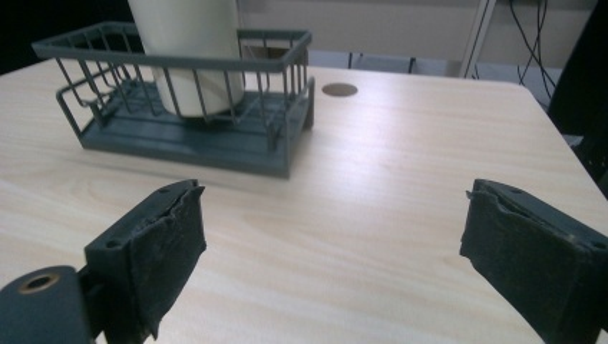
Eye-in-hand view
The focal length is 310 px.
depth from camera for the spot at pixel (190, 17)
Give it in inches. 9.0 inches.
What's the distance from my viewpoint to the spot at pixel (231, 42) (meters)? 0.262 meters.
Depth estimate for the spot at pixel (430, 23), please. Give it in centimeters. 139.0 centimeters.
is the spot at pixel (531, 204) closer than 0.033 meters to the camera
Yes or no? No.
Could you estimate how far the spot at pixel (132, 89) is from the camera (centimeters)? 35.3 centimeters.
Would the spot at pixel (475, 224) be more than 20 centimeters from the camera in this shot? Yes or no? No.
